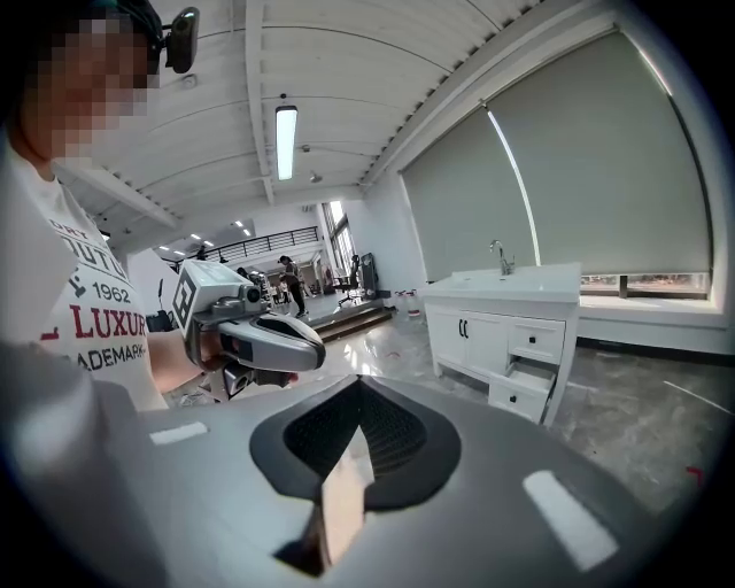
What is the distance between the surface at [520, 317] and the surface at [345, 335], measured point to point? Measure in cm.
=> 270 cm
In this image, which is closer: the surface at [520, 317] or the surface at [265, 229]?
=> The surface at [520, 317]
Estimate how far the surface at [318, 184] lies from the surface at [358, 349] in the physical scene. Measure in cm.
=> 325 cm
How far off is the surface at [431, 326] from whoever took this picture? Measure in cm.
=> 137 cm
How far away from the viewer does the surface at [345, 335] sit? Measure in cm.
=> 306 cm
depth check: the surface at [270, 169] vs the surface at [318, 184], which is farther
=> The surface at [318, 184]
